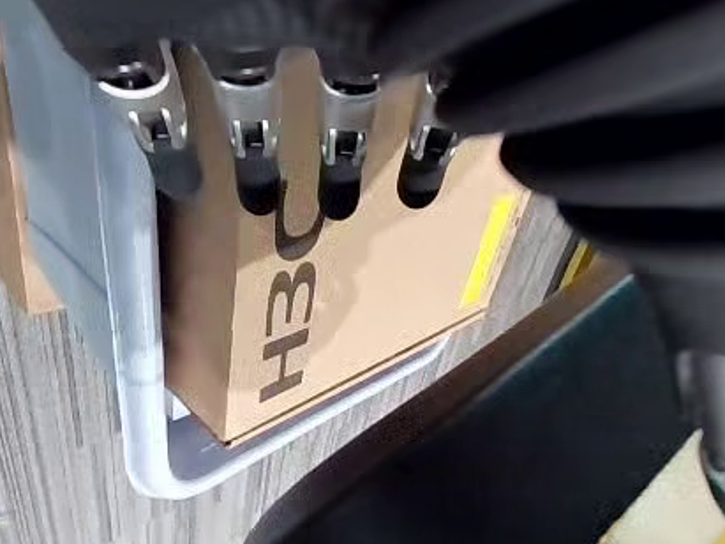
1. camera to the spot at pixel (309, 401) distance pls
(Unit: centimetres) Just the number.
38.9
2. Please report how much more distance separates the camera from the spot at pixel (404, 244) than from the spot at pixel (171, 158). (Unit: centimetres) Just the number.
24.6
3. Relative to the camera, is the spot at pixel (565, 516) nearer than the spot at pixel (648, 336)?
yes
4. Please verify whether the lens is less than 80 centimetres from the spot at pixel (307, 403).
yes
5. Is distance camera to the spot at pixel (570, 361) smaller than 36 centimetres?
yes
